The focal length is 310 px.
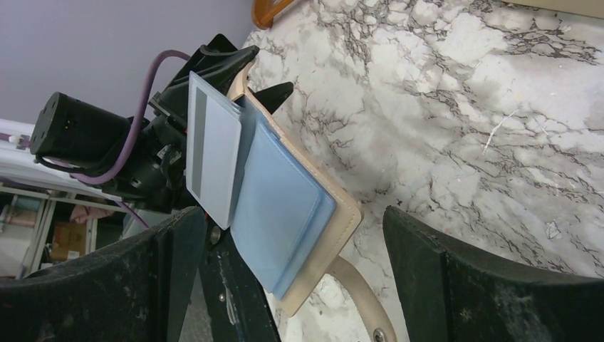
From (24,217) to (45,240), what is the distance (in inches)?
9.82

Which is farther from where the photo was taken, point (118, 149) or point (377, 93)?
point (377, 93)

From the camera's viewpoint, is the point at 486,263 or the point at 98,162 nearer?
the point at 486,263

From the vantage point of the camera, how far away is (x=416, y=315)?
0.105 meters

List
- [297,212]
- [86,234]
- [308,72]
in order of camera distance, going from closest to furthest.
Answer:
[297,212]
[308,72]
[86,234]

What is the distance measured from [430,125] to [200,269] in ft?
1.419

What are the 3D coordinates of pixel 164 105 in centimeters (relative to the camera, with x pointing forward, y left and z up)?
(23.0, 10.4, 5.0)

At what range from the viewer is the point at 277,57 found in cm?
52.5

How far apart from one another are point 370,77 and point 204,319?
1.405 feet

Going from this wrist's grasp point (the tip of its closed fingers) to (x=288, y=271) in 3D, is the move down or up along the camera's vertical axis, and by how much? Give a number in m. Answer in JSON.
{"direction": "down", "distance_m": 0.035}

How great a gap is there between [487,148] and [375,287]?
15.3 cm

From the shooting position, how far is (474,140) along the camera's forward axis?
25.2cm

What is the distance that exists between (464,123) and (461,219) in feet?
0.269

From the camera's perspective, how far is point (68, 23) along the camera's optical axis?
0.553m

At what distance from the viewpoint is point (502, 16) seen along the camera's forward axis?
0.260 meters

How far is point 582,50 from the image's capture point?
0.700 ft

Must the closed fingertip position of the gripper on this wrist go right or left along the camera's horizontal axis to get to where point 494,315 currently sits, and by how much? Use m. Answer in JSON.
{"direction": "right", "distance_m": 0.044}

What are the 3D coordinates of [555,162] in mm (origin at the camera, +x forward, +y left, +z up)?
(208, -172, 7)

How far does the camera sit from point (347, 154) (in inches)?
13.76

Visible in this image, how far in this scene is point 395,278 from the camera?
129mm

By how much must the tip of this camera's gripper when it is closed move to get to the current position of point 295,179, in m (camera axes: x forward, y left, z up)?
(0.001, -0.001, 0.015)

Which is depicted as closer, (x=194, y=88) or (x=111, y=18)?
(x=194, y=88)

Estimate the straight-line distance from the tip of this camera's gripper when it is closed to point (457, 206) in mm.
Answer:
163

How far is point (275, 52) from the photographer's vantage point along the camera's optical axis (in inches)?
21.05

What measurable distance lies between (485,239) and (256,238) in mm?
169

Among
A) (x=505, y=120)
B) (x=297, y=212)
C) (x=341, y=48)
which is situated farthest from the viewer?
(x=341, y=48)

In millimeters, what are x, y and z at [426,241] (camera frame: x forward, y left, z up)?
(96, -38, -21)
